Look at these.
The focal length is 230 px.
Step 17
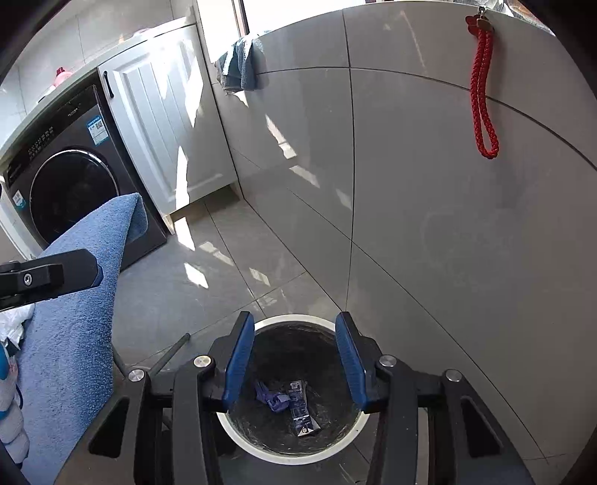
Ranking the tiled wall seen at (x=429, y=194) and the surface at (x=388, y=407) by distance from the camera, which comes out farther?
tiled wall seen at (x=429, y=194)

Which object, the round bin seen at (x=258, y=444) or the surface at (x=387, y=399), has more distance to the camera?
round bin seen at (x=258, y=444)

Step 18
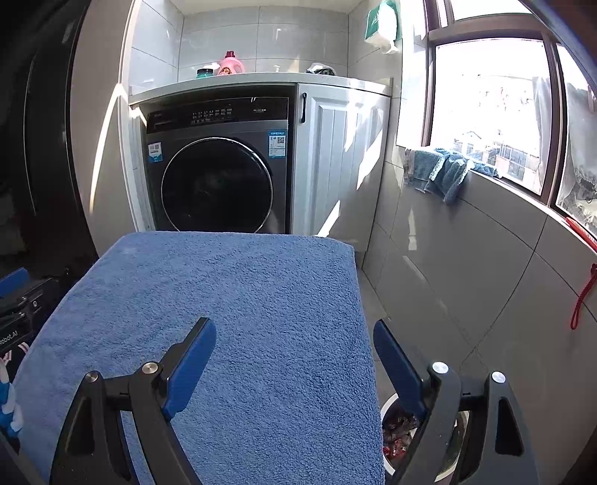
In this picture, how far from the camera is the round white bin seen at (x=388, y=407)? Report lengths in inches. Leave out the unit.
14.8

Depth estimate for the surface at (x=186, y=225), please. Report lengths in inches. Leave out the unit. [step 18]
36.2

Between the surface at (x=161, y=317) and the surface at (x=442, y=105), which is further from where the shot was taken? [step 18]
surface at (x=442, y=105)

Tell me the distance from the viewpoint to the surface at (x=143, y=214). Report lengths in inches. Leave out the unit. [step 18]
34.8

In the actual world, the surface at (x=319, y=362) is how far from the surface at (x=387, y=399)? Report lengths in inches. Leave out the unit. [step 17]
16.2

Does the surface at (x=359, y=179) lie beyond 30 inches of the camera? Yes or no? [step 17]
No

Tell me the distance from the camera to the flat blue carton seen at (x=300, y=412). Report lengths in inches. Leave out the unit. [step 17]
16.0

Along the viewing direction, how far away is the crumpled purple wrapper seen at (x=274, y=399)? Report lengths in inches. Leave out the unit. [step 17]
16.0

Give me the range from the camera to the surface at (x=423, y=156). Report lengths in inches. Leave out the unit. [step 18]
24.8

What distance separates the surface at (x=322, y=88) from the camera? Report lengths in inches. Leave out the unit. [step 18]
28.0

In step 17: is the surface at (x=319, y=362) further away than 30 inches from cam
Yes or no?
No

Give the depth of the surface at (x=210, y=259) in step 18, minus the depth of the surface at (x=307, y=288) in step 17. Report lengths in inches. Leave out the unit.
-11.9

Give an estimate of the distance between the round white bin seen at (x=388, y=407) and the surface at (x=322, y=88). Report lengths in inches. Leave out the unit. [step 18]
40.8

